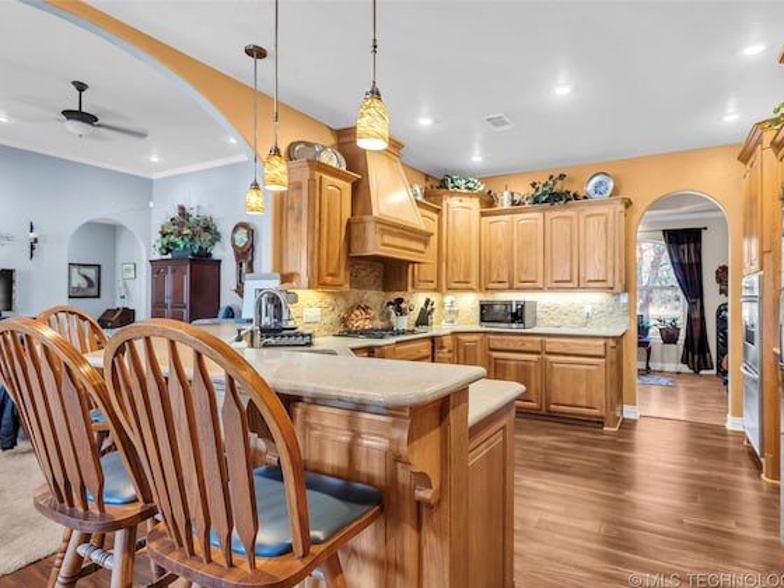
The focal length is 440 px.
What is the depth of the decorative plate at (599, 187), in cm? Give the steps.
Edges: (584, 186), (614, 186)
Actual size: about 32.4 cm
Size in pixels = 614 - 584 = 30 px
Depth = focal length * actual size / size in pixels = 440 * 32.4 / 30 = 475.2 cm
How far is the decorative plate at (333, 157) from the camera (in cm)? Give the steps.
Edges: (317, 154), (346, 165)
Actual size: about 26.7 cm
Size in pixels = sqrt((346 - 317)^2 + (165 - 154)^2) = 31 px
Depth = focal length * actual size / size in pixels = 440 * 26.7 / 31 = 379.0 cm
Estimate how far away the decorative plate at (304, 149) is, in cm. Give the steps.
Edges: (286, 151), (318, 149)
Actual size: about 26.1 cm
Size in pixels = sqrt((318 - 286)^2 + (151 - 149)^2) = 32 px
Depth = focal length * actual size / size in pixels = 440 * 26.1 / 32 = 358.9 cm
